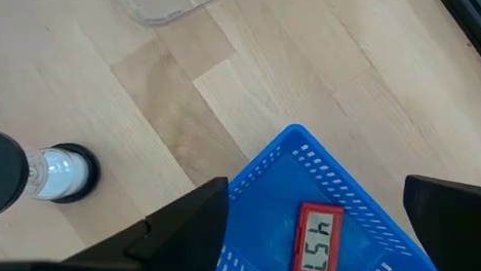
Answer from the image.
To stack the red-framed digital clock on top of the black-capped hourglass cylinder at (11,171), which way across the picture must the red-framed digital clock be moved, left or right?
Left
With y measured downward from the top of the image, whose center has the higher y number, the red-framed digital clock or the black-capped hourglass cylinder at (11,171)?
The red-framed digital clock
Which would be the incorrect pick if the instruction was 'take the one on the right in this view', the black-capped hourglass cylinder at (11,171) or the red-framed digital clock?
The black-capped hourglass cylinder
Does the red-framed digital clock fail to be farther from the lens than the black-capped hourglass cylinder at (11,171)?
No
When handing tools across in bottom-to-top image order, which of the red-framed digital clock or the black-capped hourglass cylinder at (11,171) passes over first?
The red-framed digital clock
